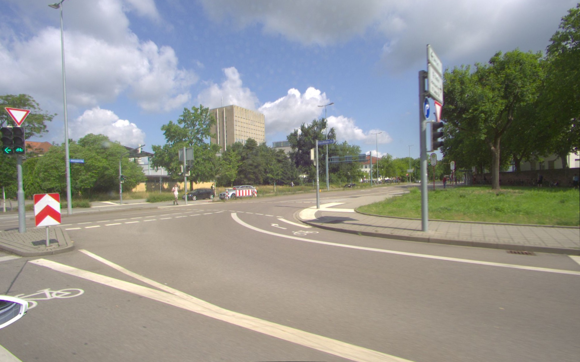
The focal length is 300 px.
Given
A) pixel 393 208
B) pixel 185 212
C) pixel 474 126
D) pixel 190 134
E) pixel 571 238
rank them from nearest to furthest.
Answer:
pixel 571 238, pixel 393 208, pixel 185 212, pixel 474 126, pixel 190 134

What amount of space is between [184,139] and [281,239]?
46976mm

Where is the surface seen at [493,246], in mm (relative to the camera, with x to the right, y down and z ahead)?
(4929, 1394, 7202)

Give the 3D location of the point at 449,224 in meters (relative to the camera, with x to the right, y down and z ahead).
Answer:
(5.31, 1.22, 9.91)

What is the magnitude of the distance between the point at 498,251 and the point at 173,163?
47.1 metres

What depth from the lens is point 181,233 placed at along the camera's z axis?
9521mm

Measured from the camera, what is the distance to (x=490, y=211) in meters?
11.6

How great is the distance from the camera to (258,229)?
10.3 metres

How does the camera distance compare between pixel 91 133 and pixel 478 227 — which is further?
pixel 91 133

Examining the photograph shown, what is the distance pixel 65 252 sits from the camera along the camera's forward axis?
22.9 ft

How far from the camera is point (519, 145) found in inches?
1435

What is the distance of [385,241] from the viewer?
321 inches

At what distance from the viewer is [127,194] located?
39.9m

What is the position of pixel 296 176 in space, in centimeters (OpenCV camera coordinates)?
(146, -257, 7656)

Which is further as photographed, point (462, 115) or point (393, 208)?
point (462, 115)

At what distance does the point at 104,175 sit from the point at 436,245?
4042 centimetres

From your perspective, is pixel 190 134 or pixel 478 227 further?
pixel 190 134

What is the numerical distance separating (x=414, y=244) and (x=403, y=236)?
598mm

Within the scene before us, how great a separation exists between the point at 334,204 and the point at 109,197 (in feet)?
109

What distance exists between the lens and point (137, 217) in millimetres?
13680

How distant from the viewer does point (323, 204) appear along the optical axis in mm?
17314

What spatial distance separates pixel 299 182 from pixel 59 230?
221ft

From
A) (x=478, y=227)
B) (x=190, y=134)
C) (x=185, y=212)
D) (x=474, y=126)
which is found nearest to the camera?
(x=478, y=227)
